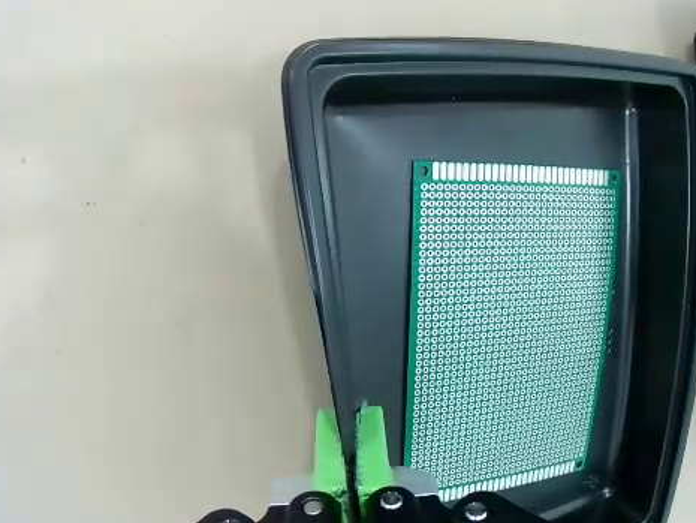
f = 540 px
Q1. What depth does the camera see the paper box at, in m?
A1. not in view

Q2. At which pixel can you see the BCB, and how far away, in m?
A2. <515, 327>, 0.165 meters

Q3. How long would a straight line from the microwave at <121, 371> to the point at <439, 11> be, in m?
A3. not visible

